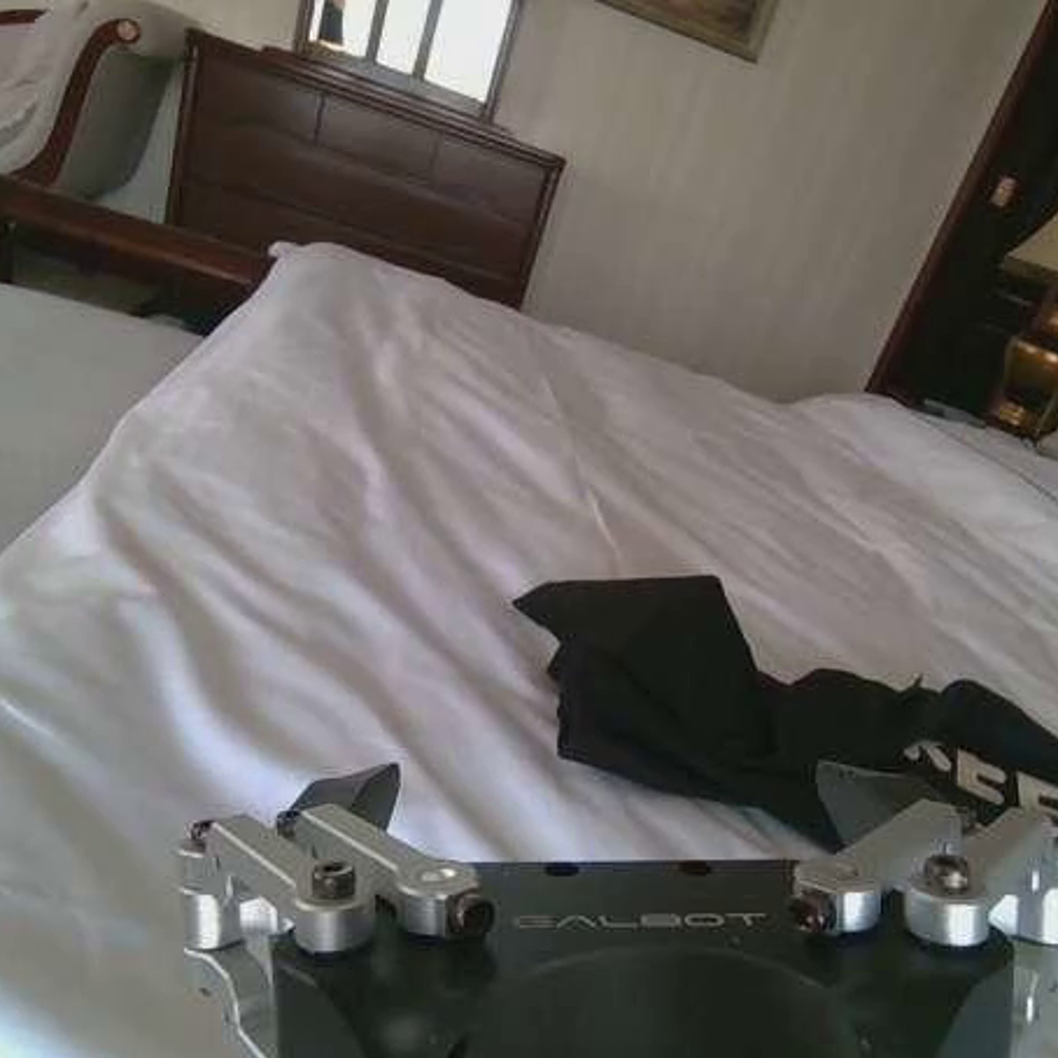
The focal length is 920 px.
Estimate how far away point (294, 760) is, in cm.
41.5
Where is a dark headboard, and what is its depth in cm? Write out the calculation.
Position in the image: (294, 150)
Edges: (180, 124), (542, 231)
Size in the image = √((542 − 180)² + (231 − 124)²) = 377 px
Physical size ≈ 112.6 cm
Distance from the camera = focal length × physical size ÷ size in the image = 920 × 112.6 ÷ 377 = 274.8 cm
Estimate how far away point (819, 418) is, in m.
1.77
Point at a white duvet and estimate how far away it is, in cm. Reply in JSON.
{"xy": [259, 607], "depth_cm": 52.1}
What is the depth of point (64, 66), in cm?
239.5
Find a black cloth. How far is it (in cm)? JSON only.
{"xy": [667, 704], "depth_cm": 53.2}
